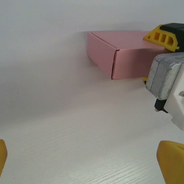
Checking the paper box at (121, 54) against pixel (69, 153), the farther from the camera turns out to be pixel (69, 153).
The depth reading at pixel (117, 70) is nineteen centimetres.
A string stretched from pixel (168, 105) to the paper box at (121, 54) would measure eight centimetres.
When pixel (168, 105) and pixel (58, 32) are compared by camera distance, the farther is pixel (58, 32).
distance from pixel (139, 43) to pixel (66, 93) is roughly thirteen centimetres
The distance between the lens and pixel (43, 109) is twenty-three centimetres.
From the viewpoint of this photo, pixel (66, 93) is twenty-five centimetres away.
